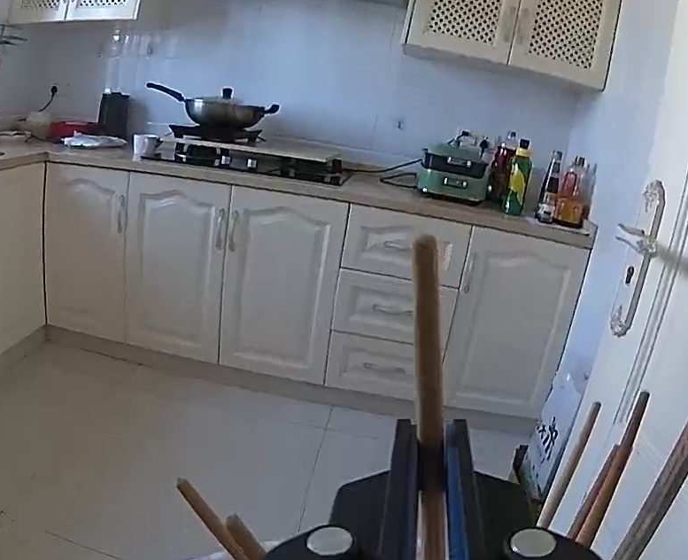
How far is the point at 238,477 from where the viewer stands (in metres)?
1.495

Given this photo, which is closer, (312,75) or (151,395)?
(151,395)

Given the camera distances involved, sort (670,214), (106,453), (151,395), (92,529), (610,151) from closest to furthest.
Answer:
(670,214) → (92,529) → (106,453) → (610,151) → (151,395)

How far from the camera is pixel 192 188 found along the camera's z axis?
1.806 meters

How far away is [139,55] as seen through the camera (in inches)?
87.63

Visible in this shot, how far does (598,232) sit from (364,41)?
47.38 inches

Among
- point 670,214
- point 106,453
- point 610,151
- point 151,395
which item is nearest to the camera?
point 670,214

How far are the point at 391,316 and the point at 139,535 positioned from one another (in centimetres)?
107.0

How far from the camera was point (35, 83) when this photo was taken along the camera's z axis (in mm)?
2288

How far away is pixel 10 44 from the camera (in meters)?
2.014

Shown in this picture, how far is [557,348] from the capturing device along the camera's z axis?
1.788 m

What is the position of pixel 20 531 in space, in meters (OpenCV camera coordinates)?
(-0.854, 0.613, 1.109)

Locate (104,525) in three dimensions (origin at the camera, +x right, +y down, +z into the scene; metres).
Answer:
(-0.639, 0.613, 1.212)

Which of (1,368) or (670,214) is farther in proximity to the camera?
(1,368)

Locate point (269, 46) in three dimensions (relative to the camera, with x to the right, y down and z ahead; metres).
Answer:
(-0.338, -0.976, 2.149)

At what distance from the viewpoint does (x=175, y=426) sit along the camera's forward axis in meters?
1.685

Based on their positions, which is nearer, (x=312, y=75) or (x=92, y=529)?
(x=92, y=529)

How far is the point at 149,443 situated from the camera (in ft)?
5.158

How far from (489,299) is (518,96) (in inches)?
35.36

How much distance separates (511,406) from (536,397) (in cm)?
9.6

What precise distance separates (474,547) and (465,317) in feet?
5.822

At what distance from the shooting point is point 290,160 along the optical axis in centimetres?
189.7

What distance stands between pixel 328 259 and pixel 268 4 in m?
1.164
